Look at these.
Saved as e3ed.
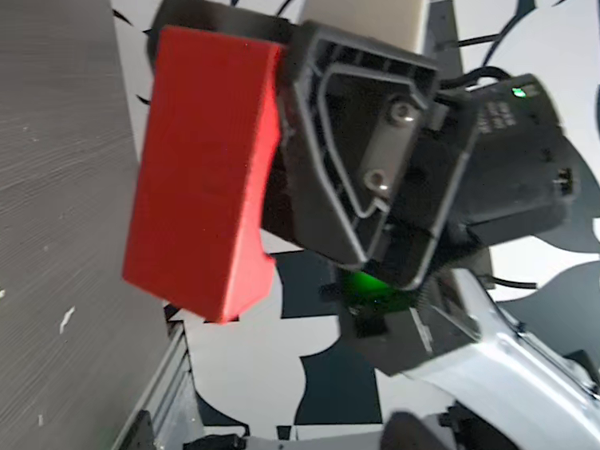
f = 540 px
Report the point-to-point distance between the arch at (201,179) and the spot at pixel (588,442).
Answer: About 14.0 inches.
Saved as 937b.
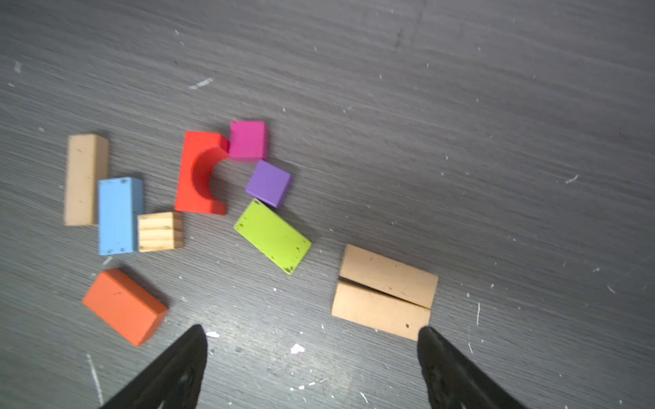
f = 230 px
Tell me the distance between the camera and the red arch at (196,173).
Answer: About 7.4 inches.
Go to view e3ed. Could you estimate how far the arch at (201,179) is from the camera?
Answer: About 4.7 inches.
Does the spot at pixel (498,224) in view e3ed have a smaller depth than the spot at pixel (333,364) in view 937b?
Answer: No.
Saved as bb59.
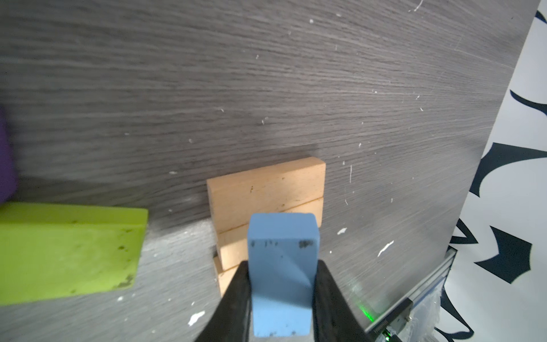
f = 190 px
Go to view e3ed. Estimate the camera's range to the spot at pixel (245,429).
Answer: About 36.7 inches.
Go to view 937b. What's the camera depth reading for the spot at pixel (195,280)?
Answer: About 7.9 inches.
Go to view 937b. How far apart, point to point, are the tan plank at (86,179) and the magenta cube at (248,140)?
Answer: About 5.7 inches.
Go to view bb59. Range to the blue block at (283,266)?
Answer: About 3.1 inches.
